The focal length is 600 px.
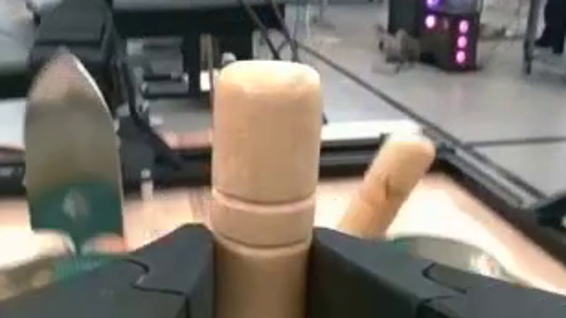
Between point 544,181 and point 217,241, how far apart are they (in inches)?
120.29

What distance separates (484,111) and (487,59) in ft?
4.666

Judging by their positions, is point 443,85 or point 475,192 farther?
point 443,85

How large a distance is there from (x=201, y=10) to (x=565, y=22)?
4526mm

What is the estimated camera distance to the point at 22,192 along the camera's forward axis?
0.556 meters

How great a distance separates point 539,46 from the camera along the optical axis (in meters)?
4.998

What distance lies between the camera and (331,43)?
5357 millimetres

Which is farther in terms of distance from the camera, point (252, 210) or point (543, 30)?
point (543, 30)

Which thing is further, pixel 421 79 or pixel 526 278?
pixel 421 79

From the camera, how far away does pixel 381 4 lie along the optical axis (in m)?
5.459

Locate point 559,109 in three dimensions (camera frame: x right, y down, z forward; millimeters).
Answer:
(1685, -309, 3917)

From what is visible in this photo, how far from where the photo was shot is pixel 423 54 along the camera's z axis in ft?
16.281

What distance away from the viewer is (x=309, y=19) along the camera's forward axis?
5574mm

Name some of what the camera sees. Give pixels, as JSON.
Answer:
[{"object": "silver blade", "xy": [74, 159]}]

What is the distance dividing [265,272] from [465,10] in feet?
16.126

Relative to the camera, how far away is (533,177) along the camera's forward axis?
9.662 feet

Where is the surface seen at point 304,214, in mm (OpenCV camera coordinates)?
(3, 9, 96)

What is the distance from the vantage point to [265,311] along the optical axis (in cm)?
9.8
